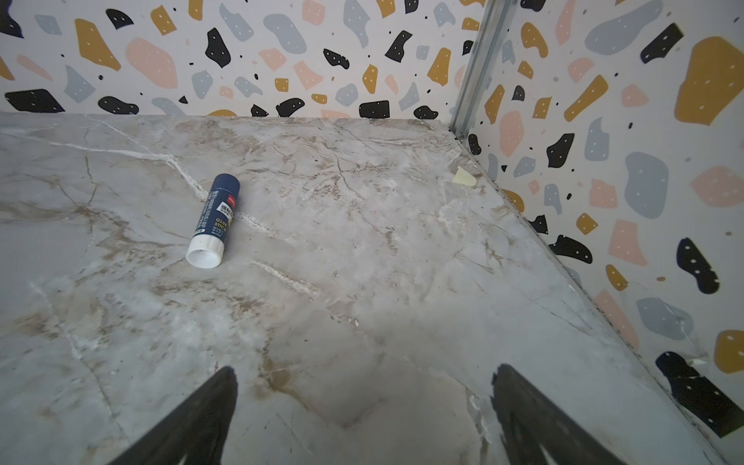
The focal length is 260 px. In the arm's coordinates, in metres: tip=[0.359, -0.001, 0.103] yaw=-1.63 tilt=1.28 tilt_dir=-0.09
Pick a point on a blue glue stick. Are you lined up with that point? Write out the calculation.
Blue glue stick: pixel (213, 221)
Where the gripper would land, going straight down: (349, 437)
Gap right in the image ≈ -0.124 m
Gap up in the image ≈ 0.138 m
Image right, in the arm's axes = (cos(yaw), sin(yaw)) = (cos(-1.63), sin(-1.63)) = (-0.059, -0.998)
Image up, in the arm's axes = (-sin(yaw), cos(yaw)) = (0.998, -0.059)
Move = gap right × image right + gap up × image up = -0.124 × (-0.059, -0.998) + 0.138 × (0.998, -0.059) = (0.145, 0.116) m
New position = tip + move = (0.359, -0.001) + (0.145, 0.116) = (0.504, 0.115) m
Length of the move = √(0.145² + 0.116²) = 0.186 m
Lined up (within 0.02 m)? 0.186 ≥ 0.02, so no
